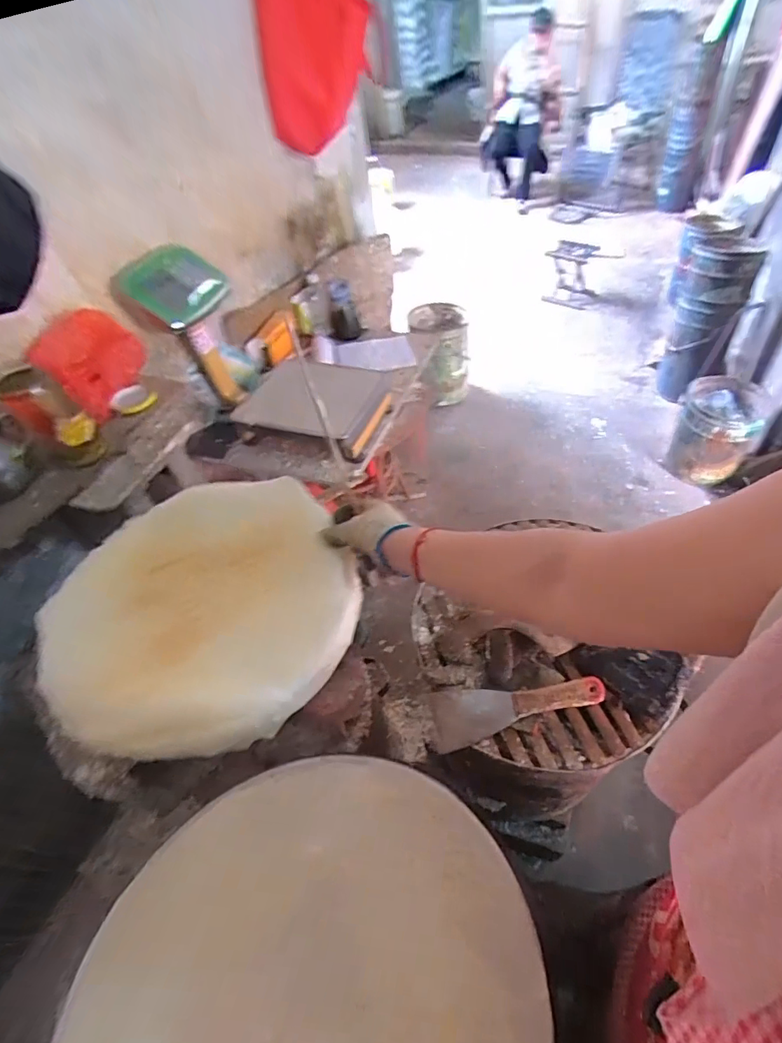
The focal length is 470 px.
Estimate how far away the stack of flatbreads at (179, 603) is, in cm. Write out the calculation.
Endpoints: (35, 620), (358, 620)
Real span ≈ 42.0 cm
Span in the image = 358 − 35 = 323 px
Distance = focal length × real span ÷ span in the image = 470 × 42.0 ÷ 323 = 61.1 cm
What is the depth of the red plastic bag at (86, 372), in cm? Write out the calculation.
Endpoints: (50, 322), (129, 387)
Real span ≈ 22.7 cm
Span in the image = √((129 − 50)² + (387 − 322)²) = 102 px
Distance = focal length × real span ÷ span in the image = 470 × 22.7 ÷ 102 = 104.6 cm
